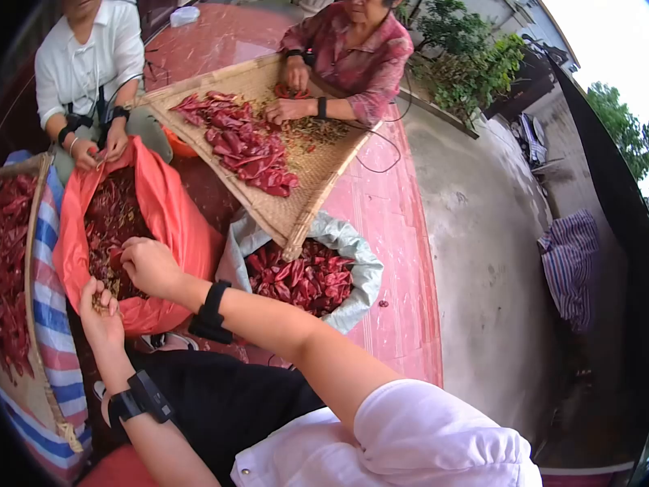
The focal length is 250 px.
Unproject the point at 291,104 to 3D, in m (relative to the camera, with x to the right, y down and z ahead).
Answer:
(-0.102, -0.391, 0.628)

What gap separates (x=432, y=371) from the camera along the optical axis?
5.623ft

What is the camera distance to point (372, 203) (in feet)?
4.959

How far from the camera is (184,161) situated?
927 mm

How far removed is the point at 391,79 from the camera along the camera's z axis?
61.0 cm

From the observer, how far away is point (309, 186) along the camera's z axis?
0.612 meters

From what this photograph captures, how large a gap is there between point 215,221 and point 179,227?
51.6 centimetres

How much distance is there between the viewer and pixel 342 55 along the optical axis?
0.660 meters

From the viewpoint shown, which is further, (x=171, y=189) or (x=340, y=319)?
(x=340, y=319)

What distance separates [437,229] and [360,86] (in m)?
2.367

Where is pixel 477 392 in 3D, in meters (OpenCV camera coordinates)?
(1.788, 1.820, 2.186)

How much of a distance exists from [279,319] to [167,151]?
0.747 meters

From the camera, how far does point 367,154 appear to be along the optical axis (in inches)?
63.41

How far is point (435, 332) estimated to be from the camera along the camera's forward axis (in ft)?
6.377

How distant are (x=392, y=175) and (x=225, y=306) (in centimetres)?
180.8

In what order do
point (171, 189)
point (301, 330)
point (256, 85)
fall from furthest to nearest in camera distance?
point (256, 85) > point (171, 189) > point (301, 330)

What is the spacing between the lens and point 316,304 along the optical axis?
2.505ft

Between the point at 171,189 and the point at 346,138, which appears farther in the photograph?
the point at 346,138

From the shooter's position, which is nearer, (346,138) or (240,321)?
(240,321)

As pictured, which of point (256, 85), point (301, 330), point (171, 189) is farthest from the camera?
point (256, 85)

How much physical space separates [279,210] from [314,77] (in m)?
0.559

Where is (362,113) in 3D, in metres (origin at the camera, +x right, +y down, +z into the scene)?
(0.101, -0.367, 0.633)

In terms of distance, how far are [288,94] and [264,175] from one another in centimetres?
42.5
